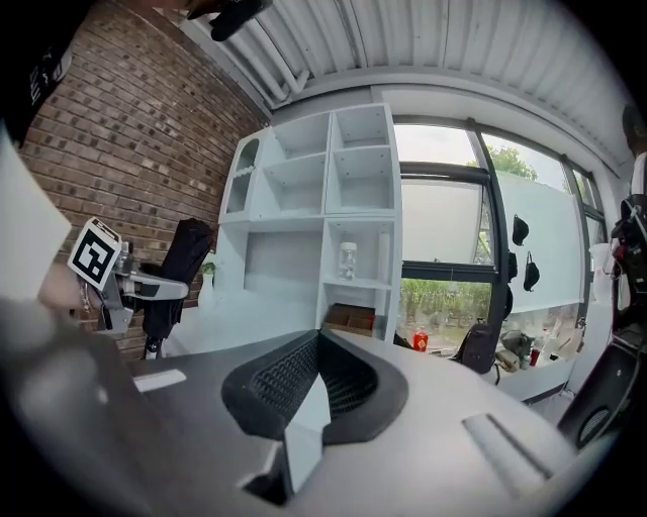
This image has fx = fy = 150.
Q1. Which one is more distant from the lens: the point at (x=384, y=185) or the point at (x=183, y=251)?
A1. the point at (x=384, y=185)

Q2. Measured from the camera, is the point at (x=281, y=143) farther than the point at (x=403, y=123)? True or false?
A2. false

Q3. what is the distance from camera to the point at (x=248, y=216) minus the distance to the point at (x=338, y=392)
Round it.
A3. 0.64m

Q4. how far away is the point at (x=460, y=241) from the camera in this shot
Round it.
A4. 1.00m

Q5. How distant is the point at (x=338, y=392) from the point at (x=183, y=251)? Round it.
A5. 0.28m

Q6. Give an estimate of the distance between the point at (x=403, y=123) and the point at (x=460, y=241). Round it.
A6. 1.25m

